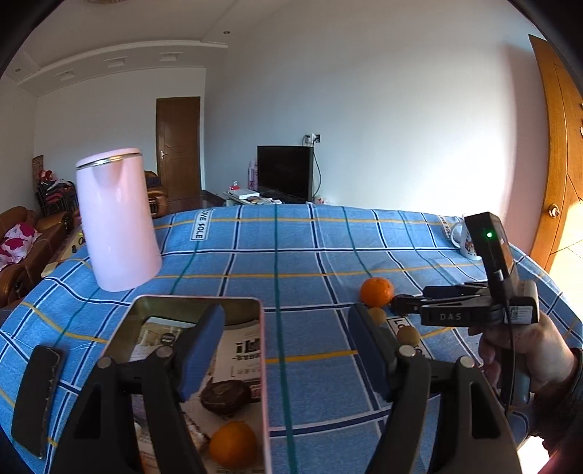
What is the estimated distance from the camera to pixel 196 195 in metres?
4.191

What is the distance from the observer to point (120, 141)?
2.763 m

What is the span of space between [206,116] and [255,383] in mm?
4453

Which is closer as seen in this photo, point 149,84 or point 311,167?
point 311,167

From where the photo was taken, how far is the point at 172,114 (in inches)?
126.23

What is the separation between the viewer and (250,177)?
240.7 cm

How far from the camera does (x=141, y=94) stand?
2625 millimetres

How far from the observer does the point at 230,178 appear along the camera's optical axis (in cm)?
313.3

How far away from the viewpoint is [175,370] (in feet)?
0.229

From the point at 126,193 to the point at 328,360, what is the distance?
1.114ft

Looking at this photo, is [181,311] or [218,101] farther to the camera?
[218,101]

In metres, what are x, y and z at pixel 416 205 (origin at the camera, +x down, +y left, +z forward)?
(-0.270, -0.804, 1.180)

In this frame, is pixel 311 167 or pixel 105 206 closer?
pixel 105 206

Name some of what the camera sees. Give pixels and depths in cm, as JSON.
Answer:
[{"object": "dark brown fruit", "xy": [226, 398], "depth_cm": 13.6}, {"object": "orange", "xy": [376, 291], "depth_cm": 26.9}, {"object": "pink tin box", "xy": [261, 364], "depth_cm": 15.5}, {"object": "pink kettle", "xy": [116, 221], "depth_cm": 25.3}]

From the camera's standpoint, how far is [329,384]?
0.178 metres

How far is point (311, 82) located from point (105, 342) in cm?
205.4

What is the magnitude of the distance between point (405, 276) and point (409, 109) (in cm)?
122.3

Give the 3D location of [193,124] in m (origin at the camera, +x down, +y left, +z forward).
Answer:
(-2.418, 1.768, 3.548)
